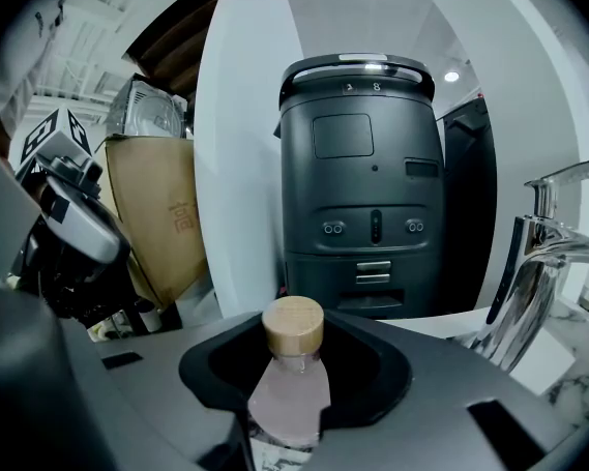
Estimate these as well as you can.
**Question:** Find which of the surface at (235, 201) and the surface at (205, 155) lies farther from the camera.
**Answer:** surface at (235, 201)

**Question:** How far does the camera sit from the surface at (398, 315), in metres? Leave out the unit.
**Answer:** 0.422

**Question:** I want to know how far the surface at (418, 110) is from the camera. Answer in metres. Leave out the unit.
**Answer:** 0.306

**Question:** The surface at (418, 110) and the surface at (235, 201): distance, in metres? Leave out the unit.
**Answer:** 0.628

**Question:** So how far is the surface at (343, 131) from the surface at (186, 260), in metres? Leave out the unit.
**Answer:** 0.593

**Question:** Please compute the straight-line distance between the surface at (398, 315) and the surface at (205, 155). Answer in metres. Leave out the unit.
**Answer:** 0.775

